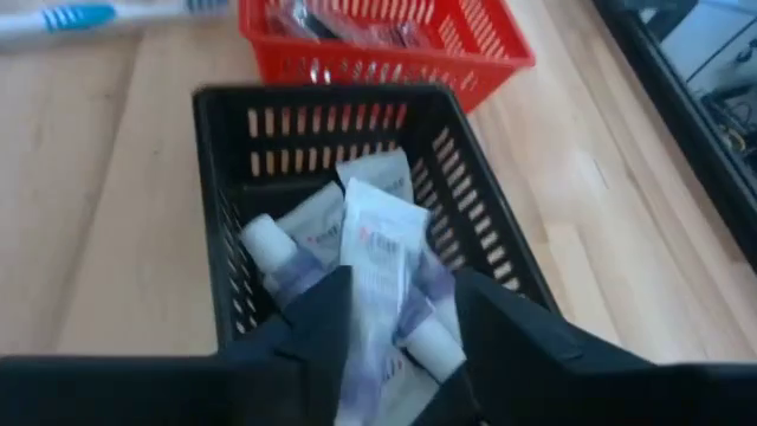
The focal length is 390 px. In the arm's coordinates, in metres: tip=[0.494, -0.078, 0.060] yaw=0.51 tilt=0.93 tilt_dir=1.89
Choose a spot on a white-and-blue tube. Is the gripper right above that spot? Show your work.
White-and-blue tube: at (381, 284)
Going straight down, the gripper lands at: (376, 322)
Offset right in the picture ≈ 0.001 m
Offset up in the picture ≈ 0.014 m
Picture right, in the arm's axes = (cos(yaw), sin(yaw)) = (cos(0.51), sin(0.51)) = (0.873, 0.488)
Picture up, in the arm's axes = (-sin(yaw), cos(yaw)) = (-0.488, 0.873)
Move = offset right * picture right + offset up * picture up = 0.001 * (0.873, 0.488) + 0.014 * (-0.488, 0.873) = (-0.006, 0.013) m
New position = tip + move = (0.494, -0.078) + (-0.006, 0.013) = (0.488, -0.065) m
Length of the move = sqrt((-0.006)^2 + 0.013^2) = 0.014 m
Lined up (within 0.02 m)? 0.014 < 0.02, so yes
